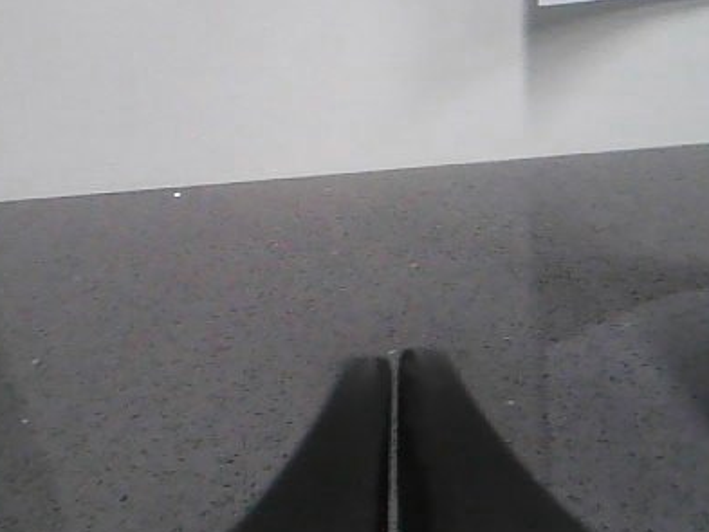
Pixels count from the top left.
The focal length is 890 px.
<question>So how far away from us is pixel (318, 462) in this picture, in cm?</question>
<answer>8.9 cm</answer>
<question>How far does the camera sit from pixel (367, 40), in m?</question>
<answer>0.622 m</answer>
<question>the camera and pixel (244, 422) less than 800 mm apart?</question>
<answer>Yes</answer>
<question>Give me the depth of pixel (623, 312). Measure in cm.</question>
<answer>41.6 cm</answer>
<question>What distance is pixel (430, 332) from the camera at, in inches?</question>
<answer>16.2 in</answer>
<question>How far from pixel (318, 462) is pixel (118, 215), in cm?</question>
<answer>54.9 cm</answer>
